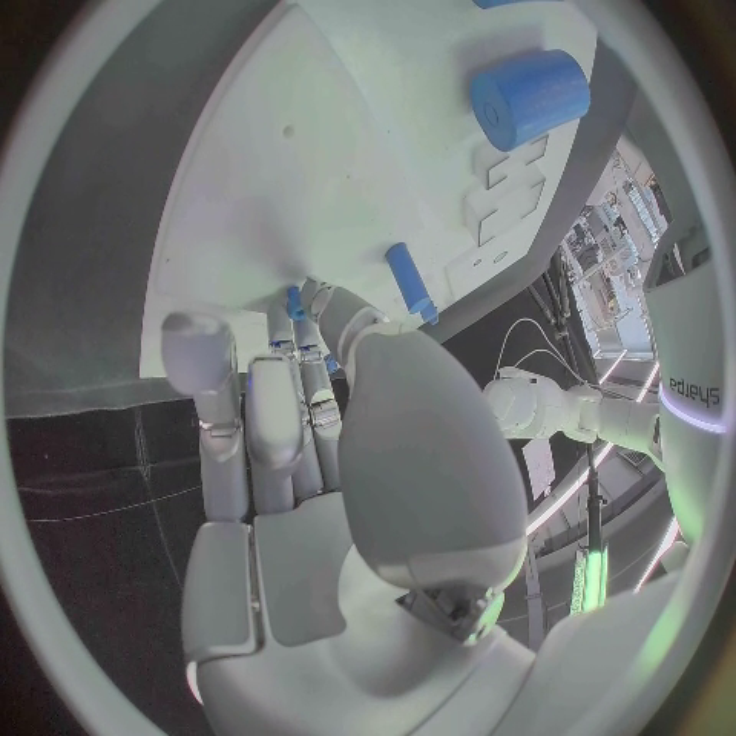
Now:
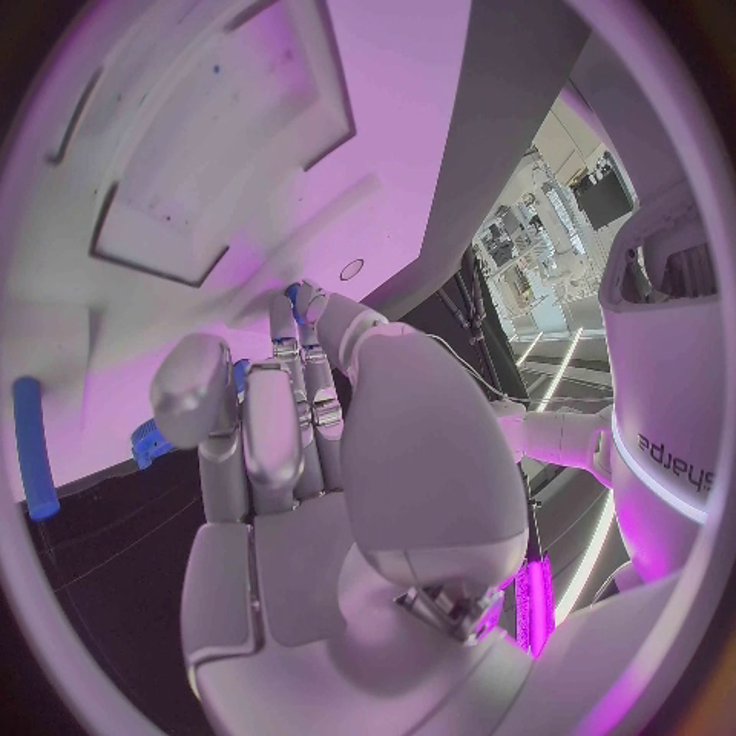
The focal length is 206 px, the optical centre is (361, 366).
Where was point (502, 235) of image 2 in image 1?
[586, 236]
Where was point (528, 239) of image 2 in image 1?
[613, 243]
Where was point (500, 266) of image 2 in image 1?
[585, 270]
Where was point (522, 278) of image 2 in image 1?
[607, 286]
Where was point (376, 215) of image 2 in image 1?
[518, 230]
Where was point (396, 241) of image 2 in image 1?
[519, 243]
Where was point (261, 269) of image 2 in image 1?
[475, 247]
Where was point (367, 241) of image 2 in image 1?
[509, 242]
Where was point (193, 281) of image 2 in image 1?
[480, 244]
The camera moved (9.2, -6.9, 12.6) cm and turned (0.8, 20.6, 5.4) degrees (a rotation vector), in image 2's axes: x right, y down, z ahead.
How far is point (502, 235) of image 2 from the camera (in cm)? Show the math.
Same point in image 1: (586, 236)
Lens distortion: too large to triangulate
Depth ≈ 275.1 cm
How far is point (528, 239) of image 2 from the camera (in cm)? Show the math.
Same point in image 1: (613, 243)
Lens distortion: too large to triangulate
Depth ≈ 236.6 cm
